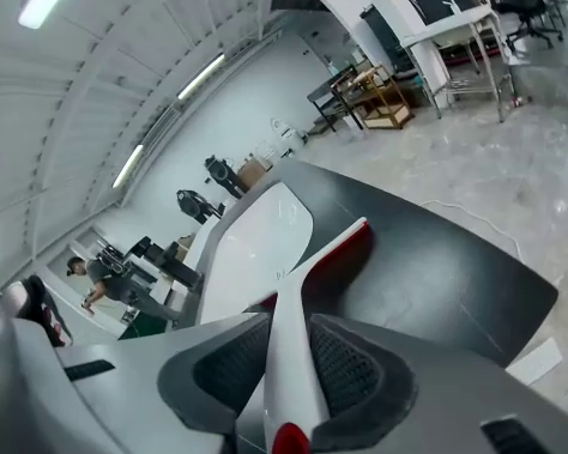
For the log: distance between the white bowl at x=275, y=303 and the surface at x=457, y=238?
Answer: No white bowl in view
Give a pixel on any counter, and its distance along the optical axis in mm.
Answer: x=443, y=272, 100 mm
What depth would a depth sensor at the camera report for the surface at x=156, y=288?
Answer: 3765 mm
